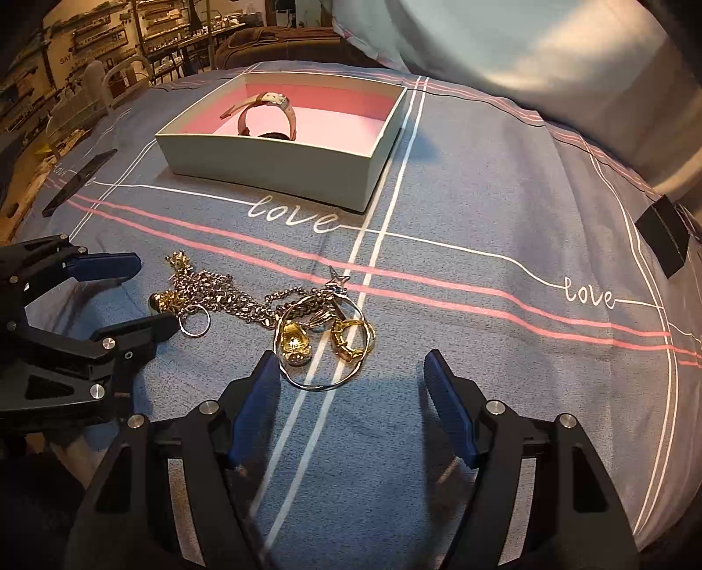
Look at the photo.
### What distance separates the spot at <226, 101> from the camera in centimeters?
Around 23.7 centimetres

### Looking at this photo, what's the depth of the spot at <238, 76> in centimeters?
Around 22.9 centimetres

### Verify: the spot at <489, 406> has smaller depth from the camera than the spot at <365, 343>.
Yes

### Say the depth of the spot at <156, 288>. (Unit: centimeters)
Around 15.0 centimetres

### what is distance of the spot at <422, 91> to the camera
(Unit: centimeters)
Around 30.8 centimetres

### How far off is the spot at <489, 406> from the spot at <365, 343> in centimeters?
Around 8.0 centimetres

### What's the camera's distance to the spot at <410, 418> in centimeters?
Around 11.9 centimetres

